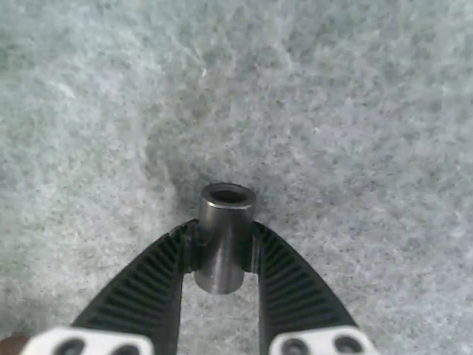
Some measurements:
What does the short dark grey metal sleeve measure lengthwise? 1.6 inches
I'm curious how wide the short dark grey metal sleeve is. 0.7 inches
